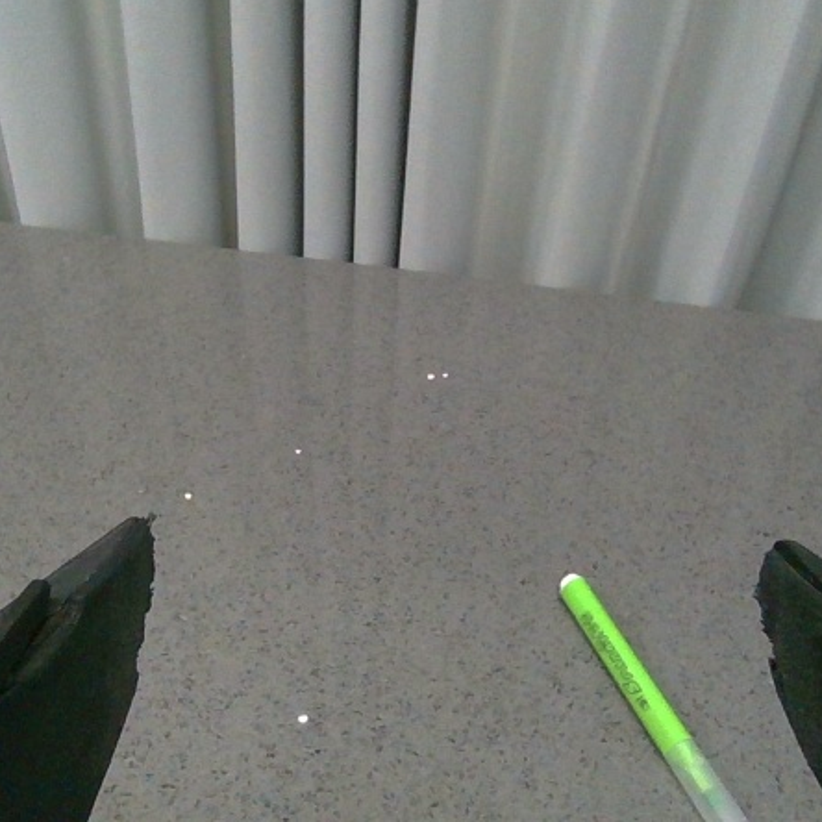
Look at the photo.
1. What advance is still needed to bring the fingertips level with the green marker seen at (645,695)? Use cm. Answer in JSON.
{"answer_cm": 13.4}
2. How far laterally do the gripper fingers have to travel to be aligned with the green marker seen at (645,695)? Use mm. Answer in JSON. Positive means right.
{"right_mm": 106}
